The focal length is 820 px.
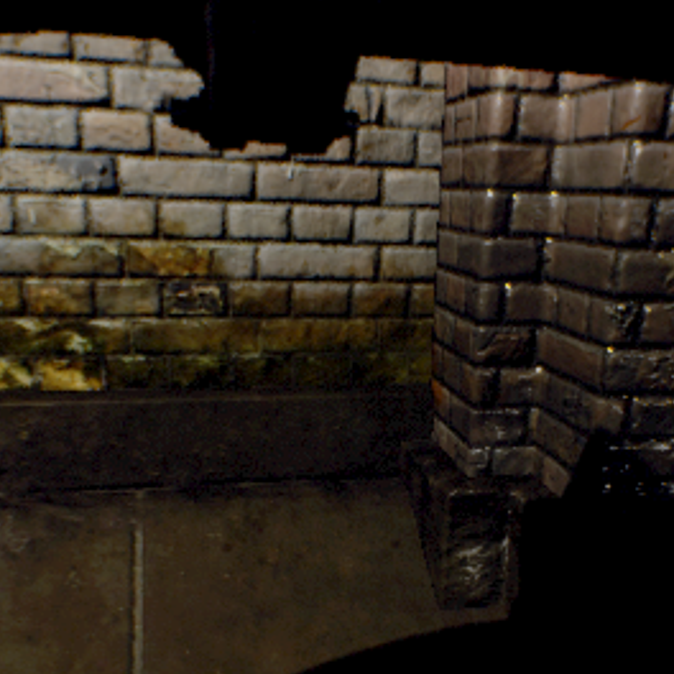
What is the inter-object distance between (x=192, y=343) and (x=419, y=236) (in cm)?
64

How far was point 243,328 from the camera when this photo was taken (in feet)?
7.05

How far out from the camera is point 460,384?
6.35 ft

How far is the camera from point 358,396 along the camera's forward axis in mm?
2117

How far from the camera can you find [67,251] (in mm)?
2050

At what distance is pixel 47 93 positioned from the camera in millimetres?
1992

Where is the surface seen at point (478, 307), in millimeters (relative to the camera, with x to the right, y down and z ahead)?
(317, -54, 1819)

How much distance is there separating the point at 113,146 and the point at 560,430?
3.94 ft

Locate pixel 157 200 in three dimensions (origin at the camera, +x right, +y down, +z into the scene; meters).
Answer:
(-0.41, -0.30, 2.06)

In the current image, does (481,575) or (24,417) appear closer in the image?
(481,575)

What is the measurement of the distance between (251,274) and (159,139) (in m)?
0.36

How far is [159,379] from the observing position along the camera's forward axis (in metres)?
2.13

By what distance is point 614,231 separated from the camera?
61.0 inches

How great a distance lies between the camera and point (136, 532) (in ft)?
6.24

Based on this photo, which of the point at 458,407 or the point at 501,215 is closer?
the point at 501,215

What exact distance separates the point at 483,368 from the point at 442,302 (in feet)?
0.98

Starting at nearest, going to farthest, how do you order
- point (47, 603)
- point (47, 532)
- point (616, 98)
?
point (616, 98) → point (47, 603) → point (47, 532)

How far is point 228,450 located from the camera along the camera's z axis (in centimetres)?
208

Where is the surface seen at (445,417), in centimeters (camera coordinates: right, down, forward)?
(28, 21, 205)

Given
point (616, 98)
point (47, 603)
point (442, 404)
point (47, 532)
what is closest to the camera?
point (616, 98)

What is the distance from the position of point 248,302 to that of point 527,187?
2.47 ft

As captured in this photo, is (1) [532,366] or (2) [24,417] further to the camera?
(2) [24,417]

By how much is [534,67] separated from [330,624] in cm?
129
